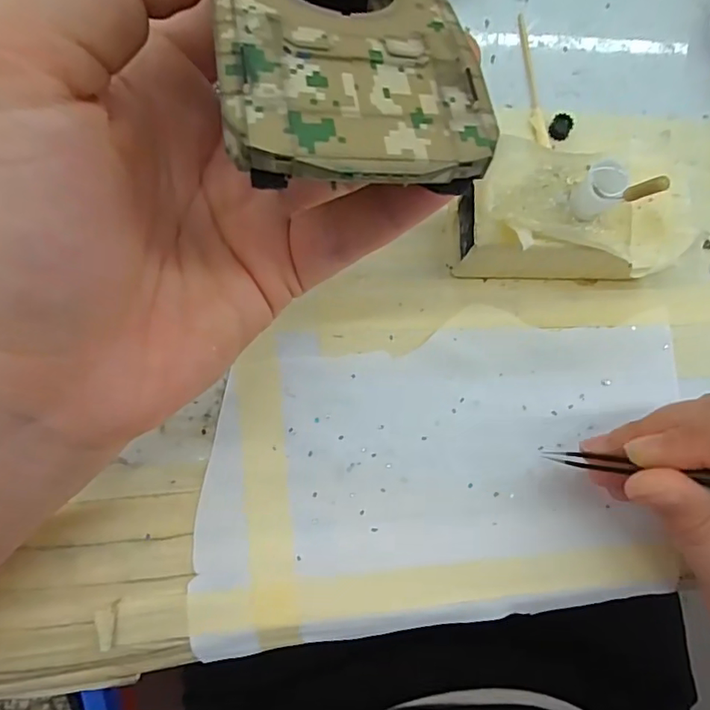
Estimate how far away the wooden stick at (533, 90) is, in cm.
21.4
